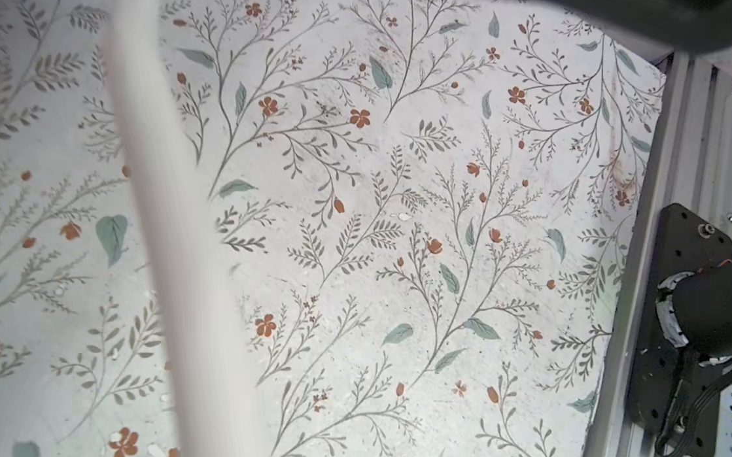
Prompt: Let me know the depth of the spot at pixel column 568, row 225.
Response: 39.5 centimetres

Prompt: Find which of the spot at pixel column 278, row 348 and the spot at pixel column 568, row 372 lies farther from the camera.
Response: the spot at pixel column 568, row 372

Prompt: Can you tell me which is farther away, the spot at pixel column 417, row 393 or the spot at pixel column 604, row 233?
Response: the spot at pixel column 604, row 233

